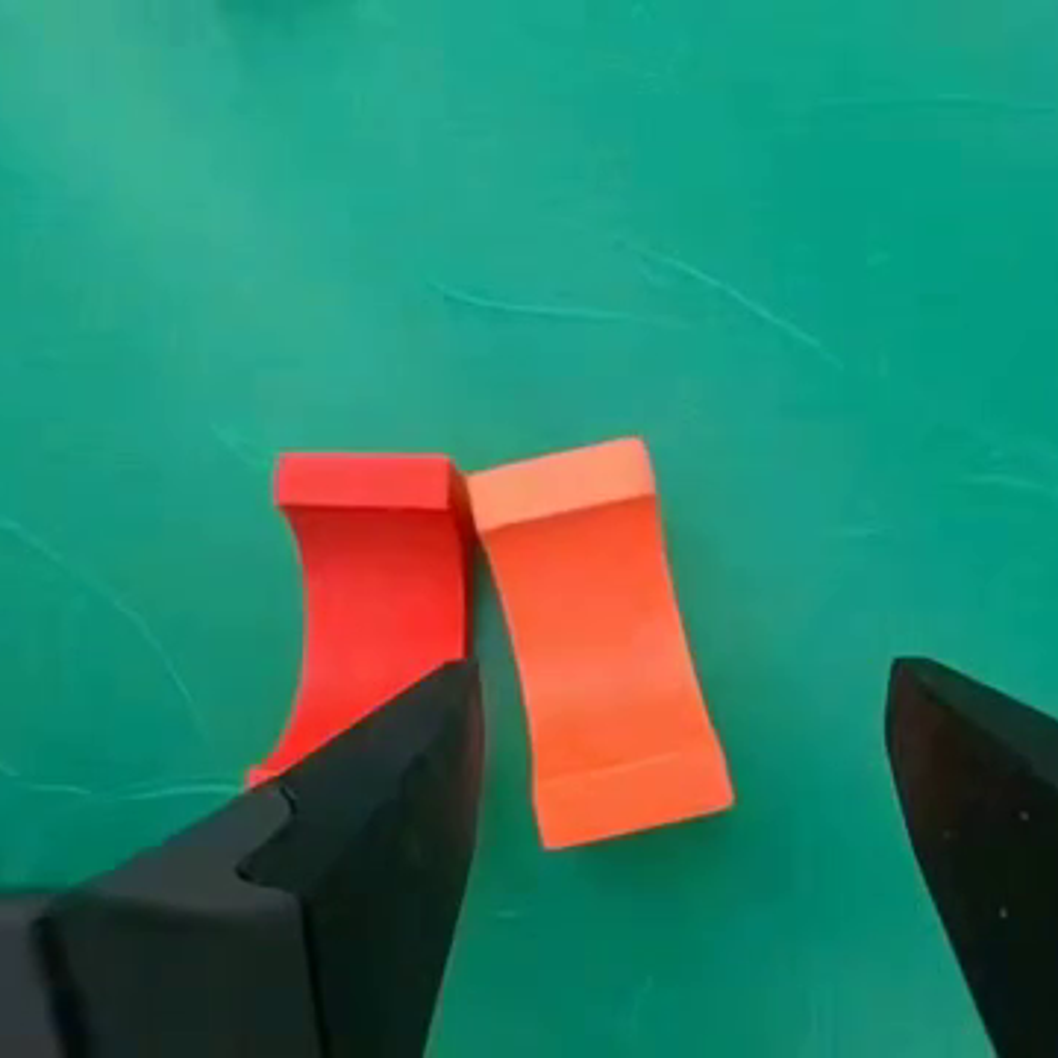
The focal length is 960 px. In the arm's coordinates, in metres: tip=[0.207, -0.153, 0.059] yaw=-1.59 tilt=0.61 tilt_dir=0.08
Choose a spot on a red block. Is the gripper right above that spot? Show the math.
Red block: at (371, 509)
Going straight down, the gripper lands at: (674, 721)
Error right in the picture ≈ -0.052 m
Error up in the picture ≈ 0.037 m
Picture right, in the arm's axes = (cos(yaw), sin(yaw)) = (cos(-1.59), sin(-1.59)) = (-0.019, -1.000)
Picture up, in the arm's axes = (-sin(yaw), cos(yaw)) = (1.000, -0.019)
Move = error right × picture right + error up × picture up = -0.052 × (-0.019, -1.000) + 0.037 × (1.000, -0.019) = (0.038, 0.051) m
New position = tip + move = (0.207, -0.153) + (0.038, 0.051) = (0.245, -0.102) m
Length of the move = √(0.038² + 0.051²) = 0.064 m
Lined up (within 0.02 m)? 0.064 ≥ 0.02, so no
